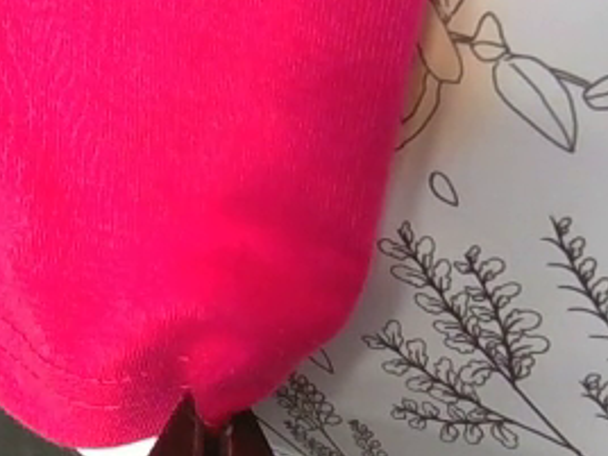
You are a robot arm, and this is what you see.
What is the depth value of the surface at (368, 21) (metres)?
About 0.097 metres.
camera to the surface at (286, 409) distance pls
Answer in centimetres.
About 14.2 centimetres.
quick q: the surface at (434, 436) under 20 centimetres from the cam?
Yes.
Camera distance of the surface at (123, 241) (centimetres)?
About 12.4 centimetres.
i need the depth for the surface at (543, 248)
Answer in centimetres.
About 10.5 centimetres.
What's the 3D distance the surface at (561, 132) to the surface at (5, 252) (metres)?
About 0.083 metres.
